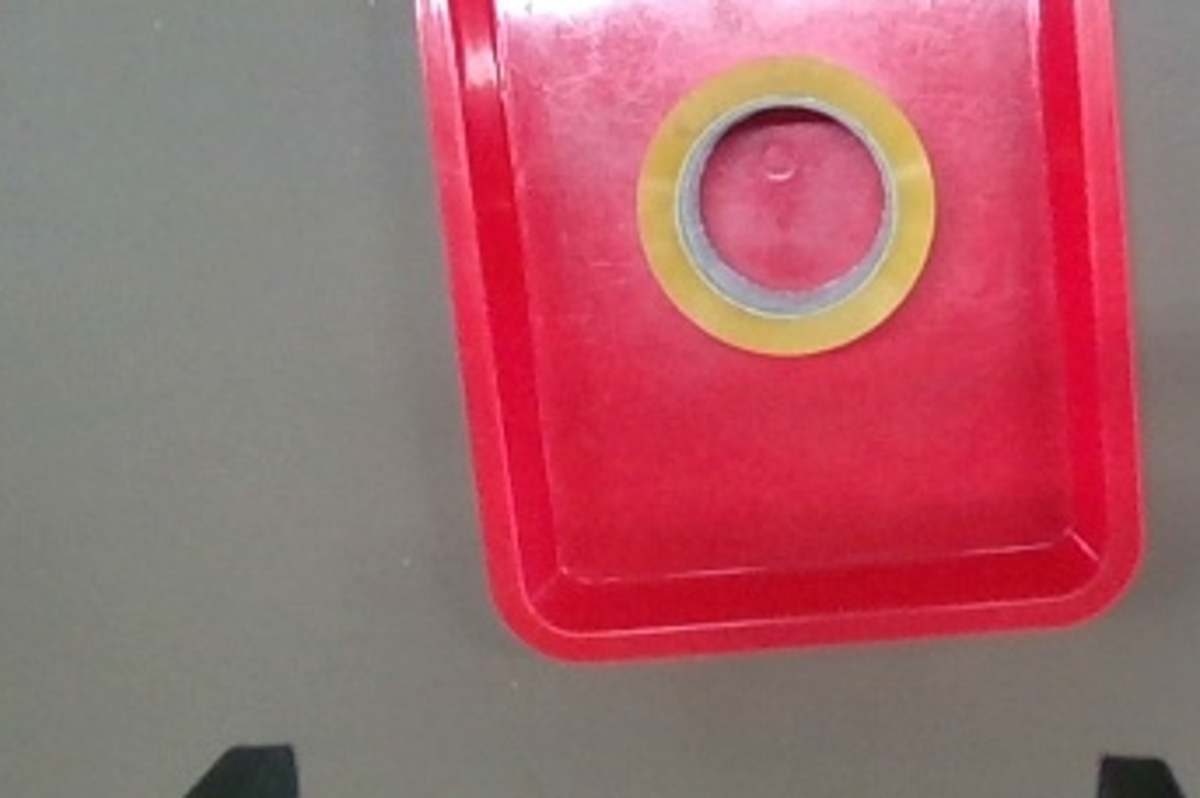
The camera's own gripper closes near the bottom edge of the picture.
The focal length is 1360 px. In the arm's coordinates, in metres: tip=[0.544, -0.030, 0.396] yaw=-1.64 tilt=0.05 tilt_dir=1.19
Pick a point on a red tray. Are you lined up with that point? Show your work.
Red tray: at (715, 474)
Going straight down, the gripper lands at: (810, 342)
Gap right in the image ~ -0.040 m
Gap up in the image ~ -0.056 m
Image right, in the arm's axes = (cos(yaw), sin(yaw)) = (cos(-1.64), sin(-1.64)) = (-0.069, -0.998)
Image up, in the arm's axes = (-sin(yaw), cos(yaw)) = (0.998, -0.069)
Move = gap right * image right + gap up * image up = -0.040 * (-0.069, -0.998) + (-0.056) * (0.998, -0.069) = (-0.053, 0.044) m
Goal = tip + move = (0.544, -0.030) + (-0.053, 0.044) = (0.491, 0.014) m
Distance to move = sqrt((-0.053)**2 + 0.044**2) = 0.069 m
Lined up (within 0.02 m)? 0.069 >= 0.02, so no
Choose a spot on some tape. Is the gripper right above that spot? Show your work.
Tape: at (757, 316)
Going straight down, the gripper lands at: (810, 342)
Gap right in the image ~ -0.018 m
Gap up in the image ~ 0.017 m
Image right, in the arm's axes = (cos(yaw), sin(yaw)) = (cos(-1.64), sin(-1.64)) = (-0.069, -0.998)
Image up, in the arm's axes = (-sin(yaw), cos(yaw)) = (0.998, -0.069)
Move = gap right * image right + gap up * image up = -0.018 * (-0.069, -0.998) + 0.017 * (0.998, -0.069) = (0.018, 0.017) m
Goal = tip + move = (0.544, -0.030) + (0.018, 0.017) = (0.562, -0.013) m
Distance to move = sqrt(0.018**2 + 0.017**2) = 0.025 m
Lined up (within 0.02 m)? 0.025 >= 0.02, so no
